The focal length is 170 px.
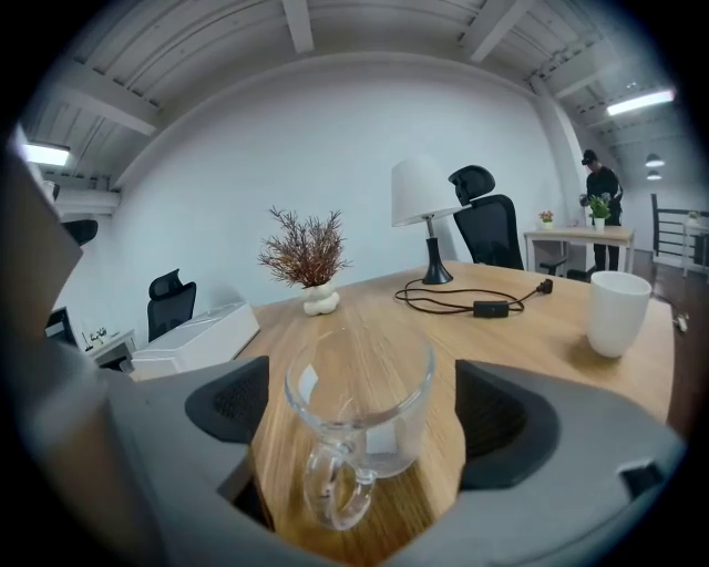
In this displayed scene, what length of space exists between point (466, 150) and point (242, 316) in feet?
5.820

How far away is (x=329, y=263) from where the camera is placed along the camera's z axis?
15.94 inches

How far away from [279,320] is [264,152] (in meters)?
1.277

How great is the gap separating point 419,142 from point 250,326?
1.502 m

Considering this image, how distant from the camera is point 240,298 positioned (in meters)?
1.187

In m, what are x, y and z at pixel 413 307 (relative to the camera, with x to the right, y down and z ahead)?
(0.125, 0.059, 0.347)

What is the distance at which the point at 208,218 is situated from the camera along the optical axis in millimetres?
1050

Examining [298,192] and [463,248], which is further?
[463,248]

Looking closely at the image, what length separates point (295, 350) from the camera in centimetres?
28.5

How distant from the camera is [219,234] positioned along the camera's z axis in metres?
1.082

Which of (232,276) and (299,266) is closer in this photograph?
(299,266)

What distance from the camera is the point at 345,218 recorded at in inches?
43.46

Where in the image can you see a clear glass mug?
[357, 400]

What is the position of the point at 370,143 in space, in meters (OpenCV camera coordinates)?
(0.105, -0.976, 0.996)

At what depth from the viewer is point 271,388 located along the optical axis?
0.194 meters

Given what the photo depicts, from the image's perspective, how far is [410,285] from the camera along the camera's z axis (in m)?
0.503

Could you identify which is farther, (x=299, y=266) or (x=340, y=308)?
(x=340, y=308)

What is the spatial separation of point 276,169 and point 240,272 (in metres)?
0.818

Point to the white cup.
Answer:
[617,313]
